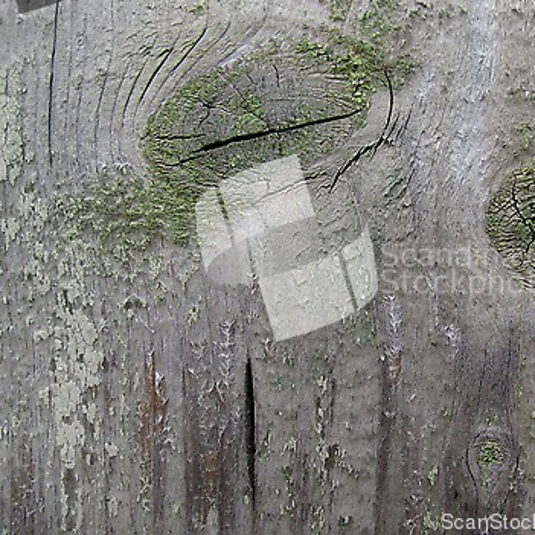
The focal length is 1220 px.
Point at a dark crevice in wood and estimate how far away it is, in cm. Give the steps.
Position in the image: (259, 136)
Endpoints: (165, 163), (362, 108)
Size in the image = √((362 - 165)² + (163 - 108)²) = 205 px
Actual size ≈ 4.7 cm
Depth = focal length · actual size / size in the image = 1220 · 4.7 / 205 = 28.0 cm
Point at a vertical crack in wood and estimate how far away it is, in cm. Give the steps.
Position in the image: (250, 430)
Endpoints: (249, 358), (255, 518)
Size in the image = √((255 - 249)² + (518 - 358)²) = 160 px
Actual size ≈ 3.9 cm
Depth = focal length · actual size / size in the image = 1220 · 3.9 / 160 = 29.7 cm
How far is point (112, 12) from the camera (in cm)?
28.1
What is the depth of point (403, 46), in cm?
28.0
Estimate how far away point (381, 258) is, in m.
0.286
